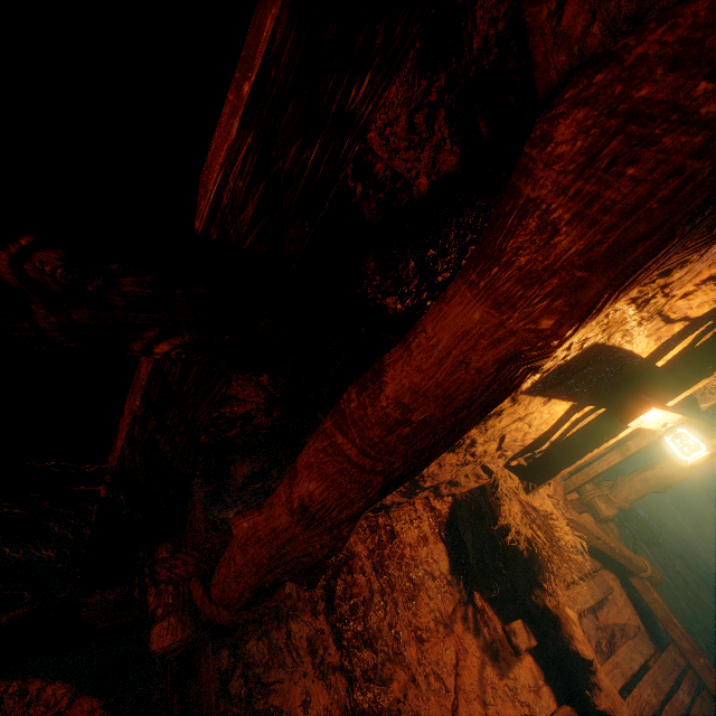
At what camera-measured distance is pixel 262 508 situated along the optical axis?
1.59 m

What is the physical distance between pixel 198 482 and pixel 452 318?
2105mm

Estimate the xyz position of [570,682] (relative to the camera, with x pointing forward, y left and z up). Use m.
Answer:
(3.52, -2.09, -3.20)

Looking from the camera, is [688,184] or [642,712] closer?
[688,184]

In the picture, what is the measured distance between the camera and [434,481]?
3.93 m

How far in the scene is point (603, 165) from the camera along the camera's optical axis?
2.26 feet

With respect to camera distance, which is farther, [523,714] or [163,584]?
[523,714]

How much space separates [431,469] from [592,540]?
339 cm

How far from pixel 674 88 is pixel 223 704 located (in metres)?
3.53

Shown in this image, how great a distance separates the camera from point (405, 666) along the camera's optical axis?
3105mm

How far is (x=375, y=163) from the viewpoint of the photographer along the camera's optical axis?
127 cm

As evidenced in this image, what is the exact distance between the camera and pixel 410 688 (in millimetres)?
2988

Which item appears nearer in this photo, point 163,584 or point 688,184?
point 688,184

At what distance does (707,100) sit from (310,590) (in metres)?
3.69

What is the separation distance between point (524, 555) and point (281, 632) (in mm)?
2821

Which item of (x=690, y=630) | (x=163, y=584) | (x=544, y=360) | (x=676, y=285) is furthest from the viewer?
(x=690, y=630)

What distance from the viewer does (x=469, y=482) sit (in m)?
4.36

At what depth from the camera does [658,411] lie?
3336 millimetres

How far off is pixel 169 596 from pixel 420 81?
2.54 meters

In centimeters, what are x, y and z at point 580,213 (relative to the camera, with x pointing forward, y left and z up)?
(73, -45, 29)

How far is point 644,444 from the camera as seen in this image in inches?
201

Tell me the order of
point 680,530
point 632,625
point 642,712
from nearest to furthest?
point 642,712 < point 632,625 < point 680,530

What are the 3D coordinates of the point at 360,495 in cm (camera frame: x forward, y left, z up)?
(124, -1, -47)
